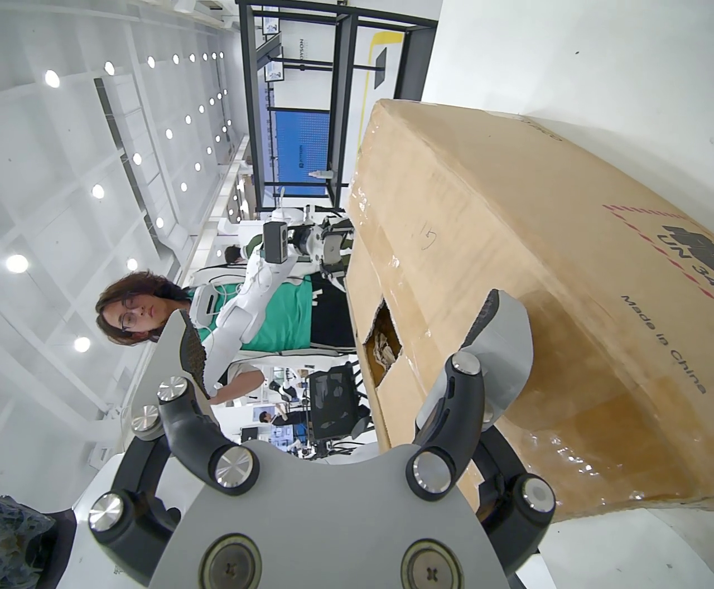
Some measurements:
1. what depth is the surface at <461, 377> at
7.7cm
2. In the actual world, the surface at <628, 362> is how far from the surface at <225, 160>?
718.8cm
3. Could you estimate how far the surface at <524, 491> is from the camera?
6.5cm
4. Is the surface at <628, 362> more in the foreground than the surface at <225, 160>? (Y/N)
Y
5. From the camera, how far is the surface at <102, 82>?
334.0cm
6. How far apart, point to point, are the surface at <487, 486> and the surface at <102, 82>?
548.3cm
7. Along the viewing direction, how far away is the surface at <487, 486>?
7.7cm
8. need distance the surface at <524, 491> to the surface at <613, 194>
17.4cm
